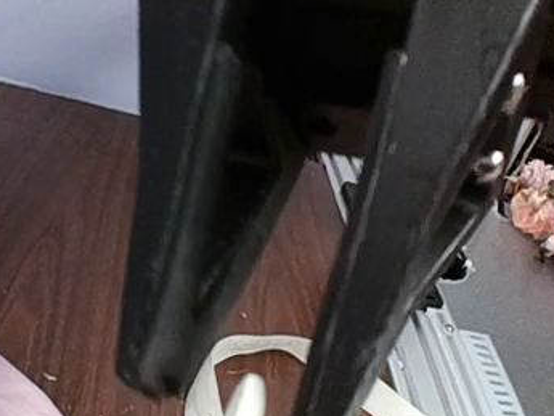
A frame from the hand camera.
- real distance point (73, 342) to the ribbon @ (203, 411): 0.09 m
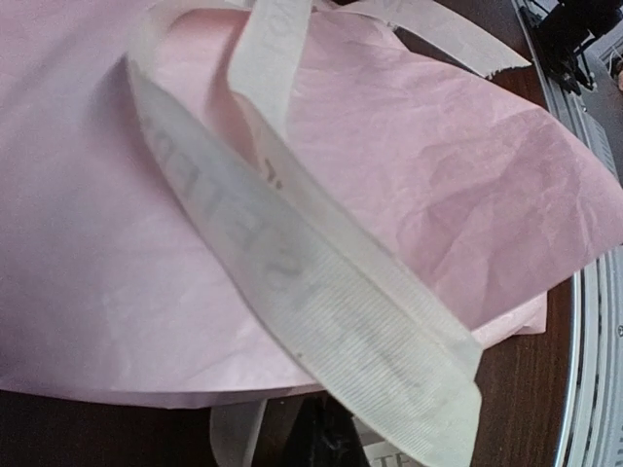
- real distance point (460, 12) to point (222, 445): 0.45 m
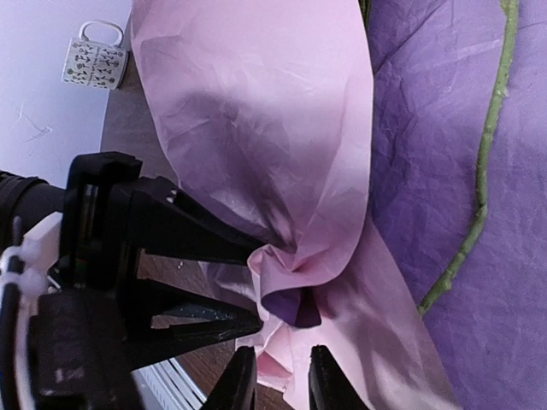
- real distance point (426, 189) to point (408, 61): 0.06 m
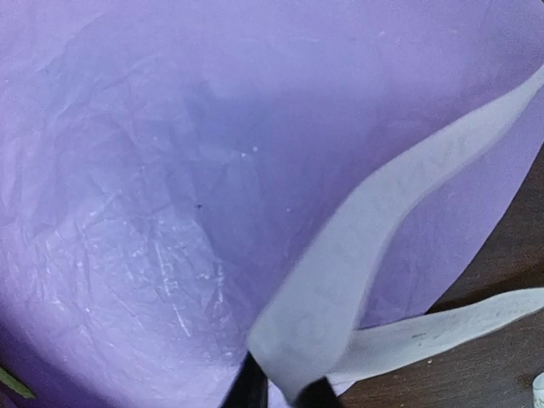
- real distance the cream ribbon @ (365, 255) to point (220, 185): 0.05 m
